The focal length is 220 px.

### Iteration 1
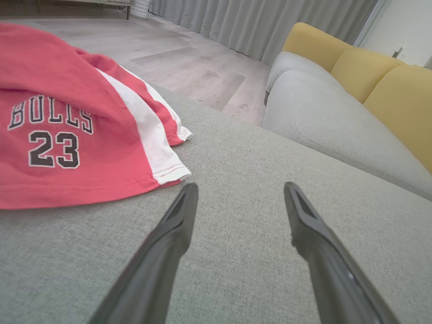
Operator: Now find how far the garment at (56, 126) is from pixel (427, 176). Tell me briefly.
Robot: Straight line: 92.6 cm.
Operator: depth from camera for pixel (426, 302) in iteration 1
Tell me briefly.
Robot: The depth is 18.8 cm.

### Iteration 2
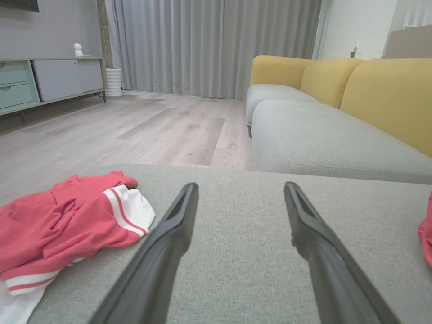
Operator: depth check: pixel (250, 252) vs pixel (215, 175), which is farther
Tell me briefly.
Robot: Pixel (215, 175).
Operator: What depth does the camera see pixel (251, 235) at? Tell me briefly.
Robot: It's 26.9 cm away.
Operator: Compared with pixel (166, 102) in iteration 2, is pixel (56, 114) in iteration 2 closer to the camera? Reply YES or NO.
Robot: YES.

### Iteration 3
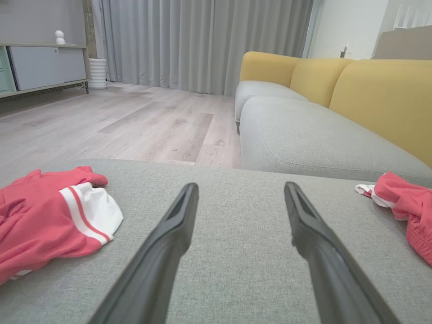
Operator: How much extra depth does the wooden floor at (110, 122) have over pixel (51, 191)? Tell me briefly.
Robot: That's about 160.0 cm.
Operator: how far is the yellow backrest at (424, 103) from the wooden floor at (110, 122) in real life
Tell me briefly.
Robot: Looks like 195.9 cm.
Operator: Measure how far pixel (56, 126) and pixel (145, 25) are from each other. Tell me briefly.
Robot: About 241.8 cm, straight-line.

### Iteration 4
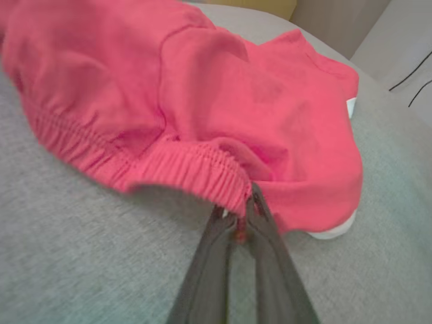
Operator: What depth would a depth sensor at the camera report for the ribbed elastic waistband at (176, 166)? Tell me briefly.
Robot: 8.8 cm or so.
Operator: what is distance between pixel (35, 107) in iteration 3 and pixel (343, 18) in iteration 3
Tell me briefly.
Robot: I get 303.1 cm.
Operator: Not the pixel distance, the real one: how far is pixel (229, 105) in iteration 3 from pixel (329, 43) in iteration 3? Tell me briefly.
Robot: ~136.4 cm
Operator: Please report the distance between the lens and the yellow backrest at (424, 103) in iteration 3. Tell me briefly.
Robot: About 72.2 cm.
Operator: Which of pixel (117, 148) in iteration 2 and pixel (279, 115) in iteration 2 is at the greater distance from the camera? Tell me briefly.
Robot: Pixel (117, 148) in iteration 2 is the farther one.
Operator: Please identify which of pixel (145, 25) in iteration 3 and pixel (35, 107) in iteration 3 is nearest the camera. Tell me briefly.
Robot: Closer: pixel (35, 107) in iteration 3
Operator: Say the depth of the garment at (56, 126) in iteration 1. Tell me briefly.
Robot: The garment at (56, 126) in iteration 1 sits about 19.8 cm away.
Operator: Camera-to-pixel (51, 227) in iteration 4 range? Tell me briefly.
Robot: Depth: 9.4 cm.
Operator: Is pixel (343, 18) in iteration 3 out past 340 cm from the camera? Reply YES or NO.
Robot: NO.
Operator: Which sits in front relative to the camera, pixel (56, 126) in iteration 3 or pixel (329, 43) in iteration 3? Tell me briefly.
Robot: Pixel (56, 126) in iteration 3 is nearer the lens.
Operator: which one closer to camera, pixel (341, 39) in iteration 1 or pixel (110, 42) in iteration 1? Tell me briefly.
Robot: Going with pixel (110, 42) in iteration 1.
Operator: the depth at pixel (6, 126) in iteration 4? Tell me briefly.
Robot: The camera is 11.6 cm from pixel (6, 126) in iteration 4.
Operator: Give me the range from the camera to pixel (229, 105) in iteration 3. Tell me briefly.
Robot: About 293.8 cm.
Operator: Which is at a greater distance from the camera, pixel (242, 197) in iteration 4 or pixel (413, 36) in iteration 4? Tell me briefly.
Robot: Pixel (413, 36) in iteration 4 lies farther out.
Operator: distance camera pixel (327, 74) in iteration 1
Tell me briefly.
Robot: Pixel (327, 74) in iteration 1 sits about 190.3 cm away.
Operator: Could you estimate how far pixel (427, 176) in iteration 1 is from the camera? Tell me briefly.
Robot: I'd estimate 62.5 cm.
